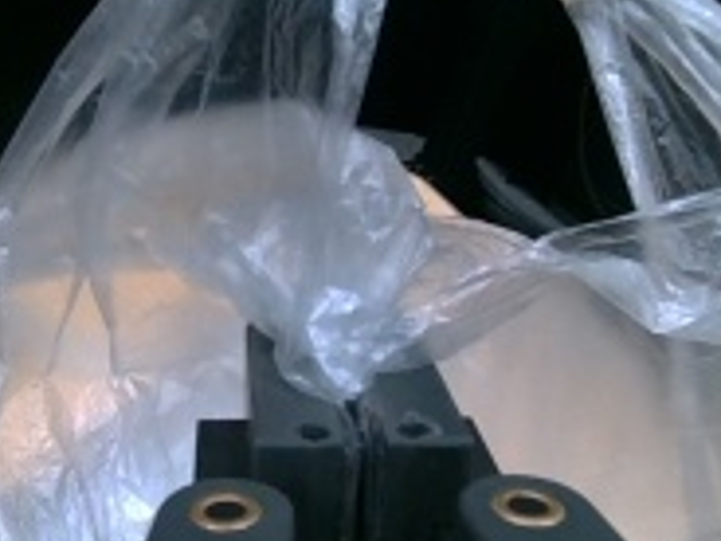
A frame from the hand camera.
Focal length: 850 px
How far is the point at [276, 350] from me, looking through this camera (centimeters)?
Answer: Somewhere near 10.1 centimeters.
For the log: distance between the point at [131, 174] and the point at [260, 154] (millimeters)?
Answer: Estimated: 21 millimeters.
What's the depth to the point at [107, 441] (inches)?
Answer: I'd estimate 5.1 inches.
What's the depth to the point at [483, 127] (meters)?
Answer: It's about 1.734 meters away.
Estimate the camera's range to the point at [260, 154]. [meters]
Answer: The depth is 0.116 meters.
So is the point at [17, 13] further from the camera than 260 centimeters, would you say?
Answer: No.
